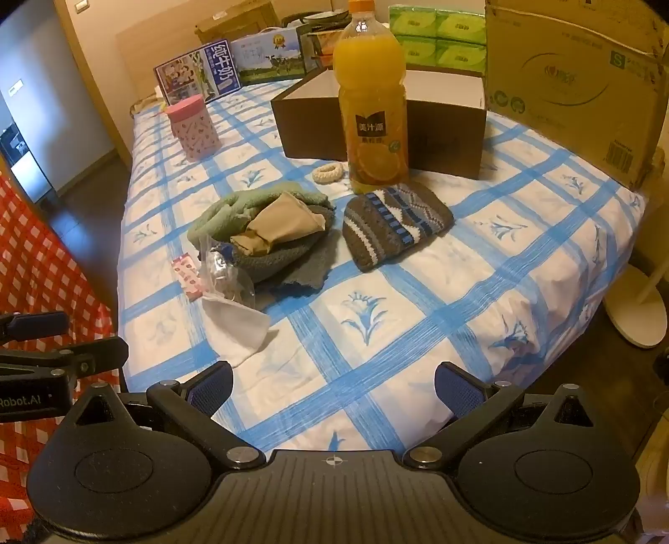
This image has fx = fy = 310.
Could you estimate how far pixel (159, 69) is from the camera?
[1] 75.2 cm
[2] 106.1 cm
[3] 53.3 cm
[1]
Pixel (552, 337) from pixel (453, 340), distance?
[1] 16.3 cm
[2] 31.1 cm
[1]
From the camera's point of view, is pixel (552, 337) more than 21 cm away?
[1] Yes
[2] No
[1]
Along the viewing direction, how far away is pixel (453, 340)?
[1] 27.3 cm
[2] 17.4 cm
[1]
How far into the scene is pixel (567, 339), counting from the camera?
[1] 69.4 cm
[2] 25.0 cm
[3] 49.4 cm
[4] 35.1 cm
[4]
